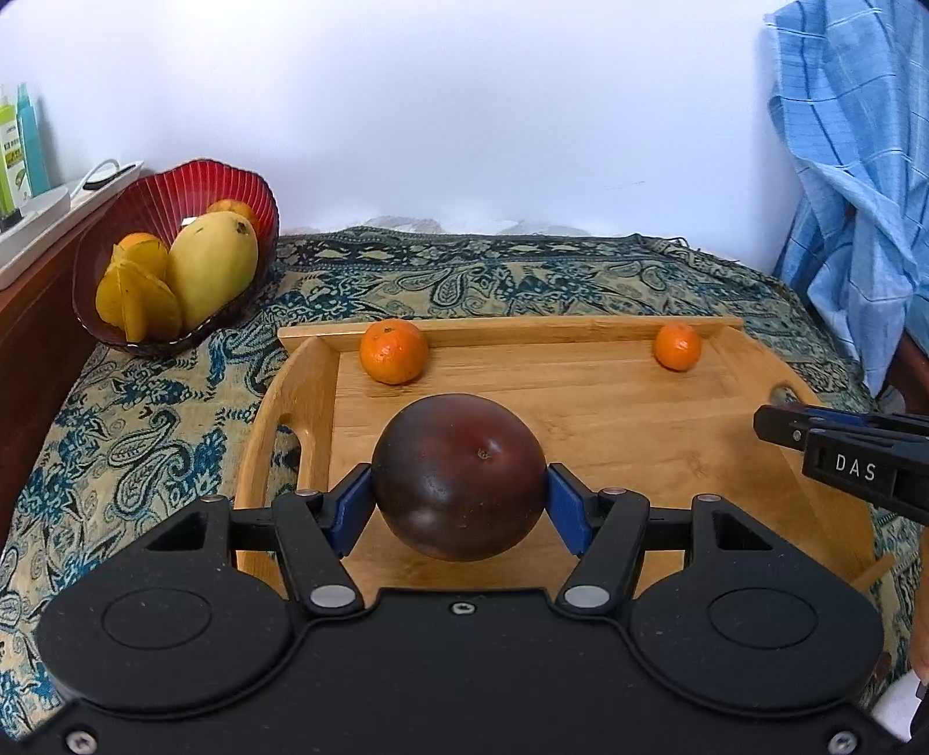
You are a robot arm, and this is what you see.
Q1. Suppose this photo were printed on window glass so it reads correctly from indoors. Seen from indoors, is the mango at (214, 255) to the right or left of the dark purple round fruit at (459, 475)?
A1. Left

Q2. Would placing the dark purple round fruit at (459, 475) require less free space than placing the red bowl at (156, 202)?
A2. Yes

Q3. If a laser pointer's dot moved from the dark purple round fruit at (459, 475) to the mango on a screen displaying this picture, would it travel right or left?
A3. Left

